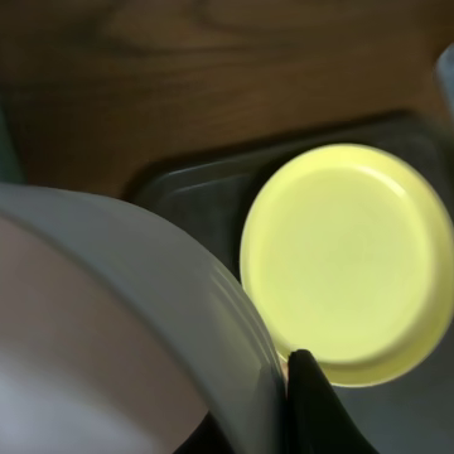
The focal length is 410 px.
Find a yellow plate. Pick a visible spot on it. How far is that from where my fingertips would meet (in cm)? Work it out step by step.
Where the fingertips would meet: pixel (268, 372), depth ≈ 9.5 cm
Yellow plate: pixel (349, 264), depth ≈ 33.2 cm
Ahead = object depth - fingertip depth = 33.2 - 9.5 = 23.7 cm
Right of the fingertips ≈ 6.3 cm
Down from the fingertips ≈ -0.4 cm
Total distance = √(ahead² + right² + down²) = √(23.7² + 6.3² + (-0.4)²) = 24.5 cm
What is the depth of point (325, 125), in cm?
35.2
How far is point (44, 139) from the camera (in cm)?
28.6
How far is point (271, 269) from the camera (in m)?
0.313
